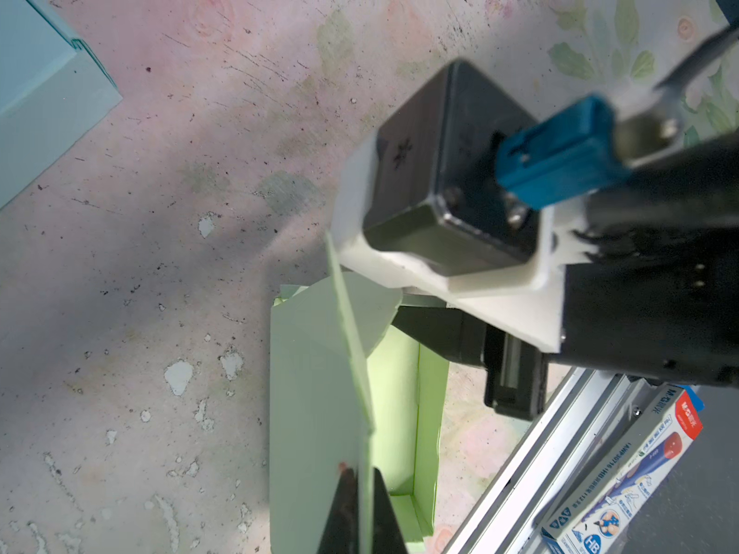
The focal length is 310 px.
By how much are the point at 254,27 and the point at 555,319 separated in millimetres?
276

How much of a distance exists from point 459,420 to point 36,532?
308 millimetres

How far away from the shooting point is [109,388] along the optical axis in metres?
0.20

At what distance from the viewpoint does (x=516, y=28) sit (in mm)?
306

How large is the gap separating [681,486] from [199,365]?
18.73 inches

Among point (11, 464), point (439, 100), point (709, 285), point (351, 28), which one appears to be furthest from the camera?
point (351, 28)

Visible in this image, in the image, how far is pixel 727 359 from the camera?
0.10 metres

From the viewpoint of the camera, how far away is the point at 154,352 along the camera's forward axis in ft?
0.68

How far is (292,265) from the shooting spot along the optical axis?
237 mm

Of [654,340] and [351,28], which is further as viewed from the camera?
[351,28]

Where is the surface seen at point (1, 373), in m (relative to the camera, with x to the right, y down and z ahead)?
(-0.235, 0.057, 0.185)

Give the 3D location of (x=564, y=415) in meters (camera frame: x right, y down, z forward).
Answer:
(0.183, 0.122, 0.290)

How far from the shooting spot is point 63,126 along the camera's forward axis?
194mm

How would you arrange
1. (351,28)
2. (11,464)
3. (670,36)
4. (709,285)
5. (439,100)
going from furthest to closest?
(670,36)
(351,28)
(11,464)
(709,285)
(439,100)

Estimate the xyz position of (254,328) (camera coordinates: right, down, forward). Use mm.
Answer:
(-86, 37, 226)

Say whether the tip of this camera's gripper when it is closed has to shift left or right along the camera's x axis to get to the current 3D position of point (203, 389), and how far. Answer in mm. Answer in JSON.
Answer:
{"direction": "left", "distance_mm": 115}

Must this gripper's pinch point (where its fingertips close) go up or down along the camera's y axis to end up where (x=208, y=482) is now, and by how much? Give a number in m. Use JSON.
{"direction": "down", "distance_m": 0.080}

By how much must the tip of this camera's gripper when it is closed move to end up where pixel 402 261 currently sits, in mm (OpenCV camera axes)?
(12, -61, -14)

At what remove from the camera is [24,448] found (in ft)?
0.60

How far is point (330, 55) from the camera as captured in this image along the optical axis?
0.26m

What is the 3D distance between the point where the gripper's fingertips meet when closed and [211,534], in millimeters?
198

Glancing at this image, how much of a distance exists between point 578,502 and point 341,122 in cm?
36.6

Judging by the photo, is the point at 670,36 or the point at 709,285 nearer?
the point at 709,285

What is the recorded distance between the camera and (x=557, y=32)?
1.042ft

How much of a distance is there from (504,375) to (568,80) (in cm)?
31.4

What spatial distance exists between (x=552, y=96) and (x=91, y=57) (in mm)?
357

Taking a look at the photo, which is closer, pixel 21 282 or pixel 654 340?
pixel 654 340
